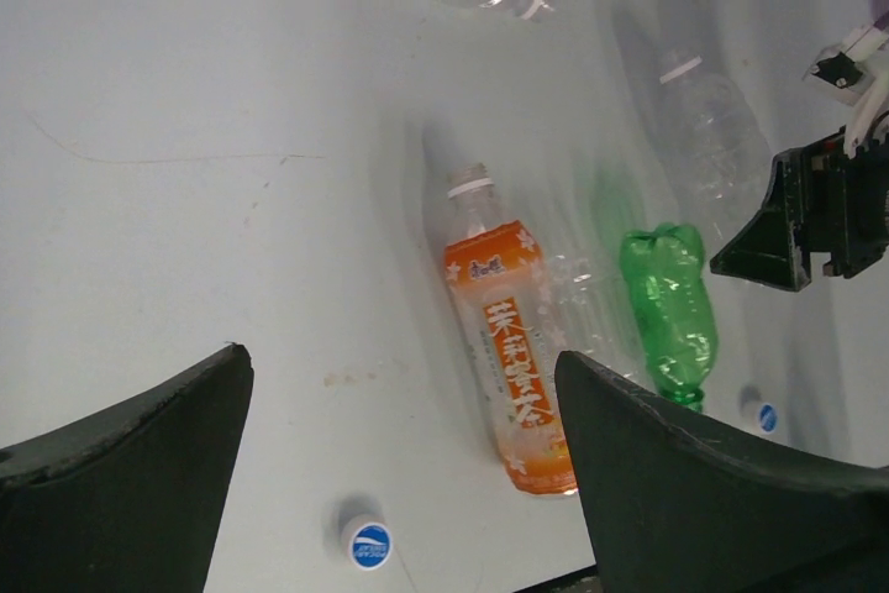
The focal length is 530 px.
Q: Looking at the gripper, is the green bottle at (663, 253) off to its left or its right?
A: The answer is right.
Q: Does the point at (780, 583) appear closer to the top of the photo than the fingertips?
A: No.
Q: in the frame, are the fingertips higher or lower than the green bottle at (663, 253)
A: In the frame, the fingertips appear lower than the green bottle at (663, 253).
